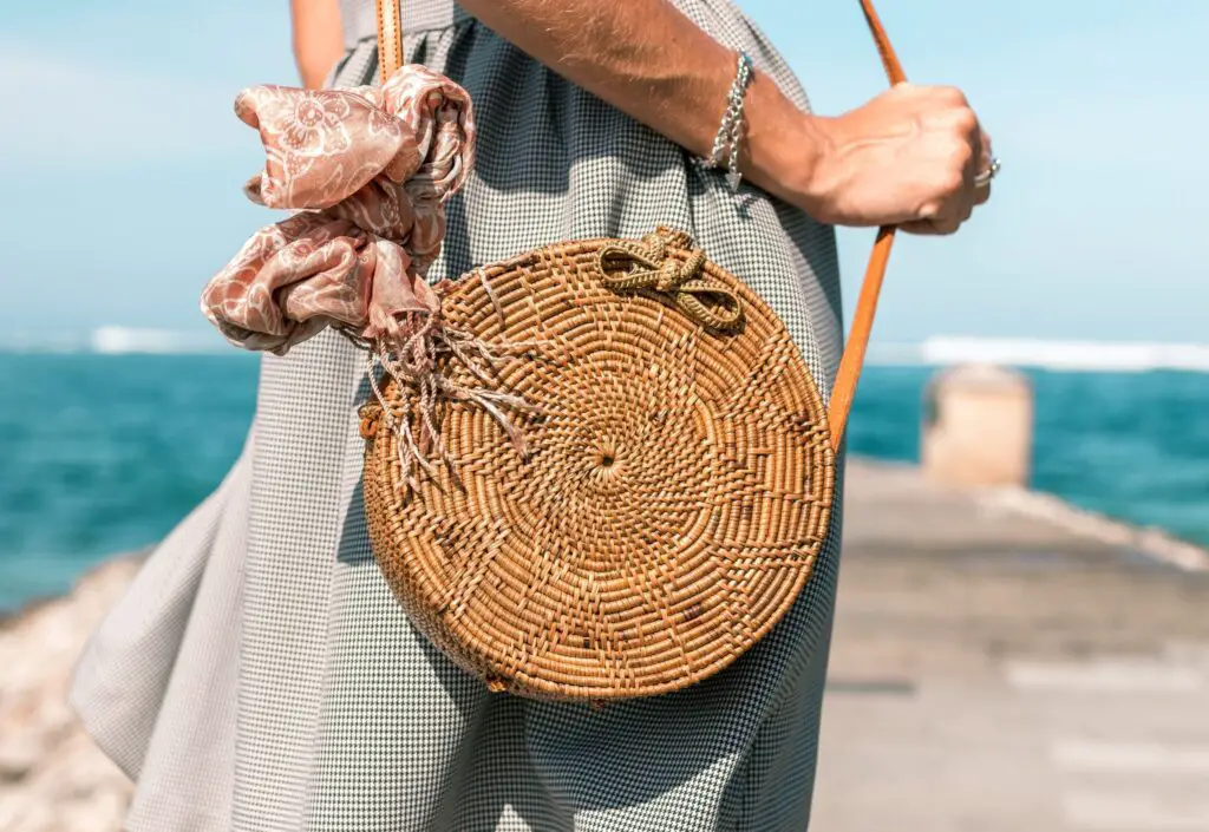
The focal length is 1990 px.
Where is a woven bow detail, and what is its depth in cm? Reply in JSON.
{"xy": [670, 277], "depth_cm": 83.1}
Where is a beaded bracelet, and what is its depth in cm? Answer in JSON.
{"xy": [732, 125], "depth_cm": 89.3}
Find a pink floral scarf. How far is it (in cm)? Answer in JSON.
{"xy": [345, 209], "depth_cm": 81.9}
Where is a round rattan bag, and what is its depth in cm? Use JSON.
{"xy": [608, 477], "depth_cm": 82.8}
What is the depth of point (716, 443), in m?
0.830
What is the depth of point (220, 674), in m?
1.036
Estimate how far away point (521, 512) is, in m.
0.819
